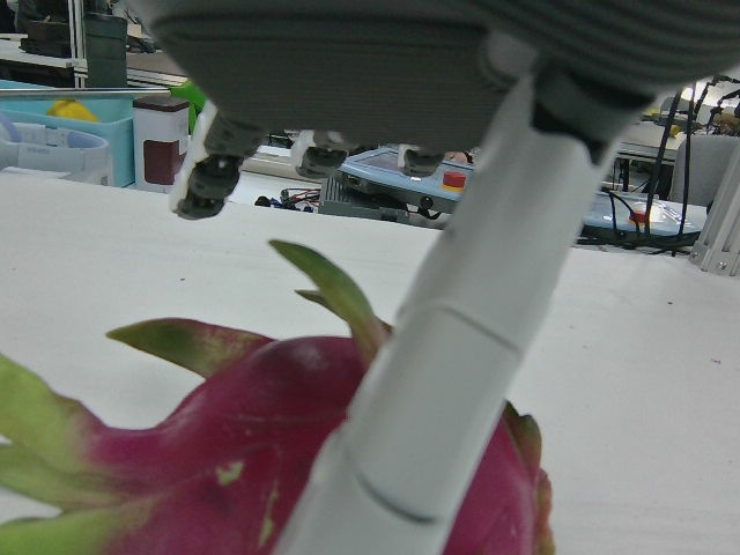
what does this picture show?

A close wrist-camera view of a robot hand above a dragon fruit on a white table, with a busy lab in the background.

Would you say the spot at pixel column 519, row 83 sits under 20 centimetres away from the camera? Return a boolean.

True

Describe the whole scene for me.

A robot hand with white and dark grey fingers hangs over a white tabletop, with a pink dragon fruit with green-tipped scales close to the camera. One white finger crosses in front of the fruit. Behind the table is a cluttered workspace with light blue bins, cables and equipment with red buttons.

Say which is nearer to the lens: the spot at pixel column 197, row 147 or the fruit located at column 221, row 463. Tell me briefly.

the fruit located at column 221, row 463

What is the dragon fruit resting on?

It's on the white table.

